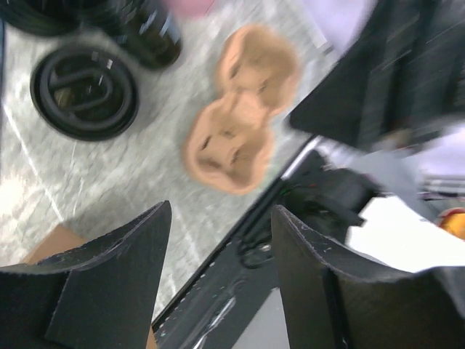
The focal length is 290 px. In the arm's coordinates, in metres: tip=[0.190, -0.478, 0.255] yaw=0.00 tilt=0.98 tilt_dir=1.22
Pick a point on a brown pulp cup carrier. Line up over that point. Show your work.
Brown pulp cup carrier: pixel (228, 147)
Going straight down, the gripper lands at: (143, 191)
Offset right in the image ≈ 0.107 m
Offset up in the image ≈ 0.061 m
Image right, in the arm's axes = (cos(yaw), sin(yaw)) = (cos(0.00), sin(0.00)) = (1.000, 0.000)
Image up, in the arm's axes = (-sin(yaw), cos(yaw)) = (0.000, 1.000)
Move = offset right · image right + offset up · image up = 0.107 · (1.000, 0.000) + 0.061 · (0.000, 1.000) = (0.107, 0.061) m
Goal = tip + move = (0.190, -0.478) + (0.107, 0.061) = (0.297, -0.417) m
Distance to move = √(0.107² + 0.061²) = 0.123 m
Lined up to begin with (within 0.02 m)? 0.123 ≥ 0.02, so no
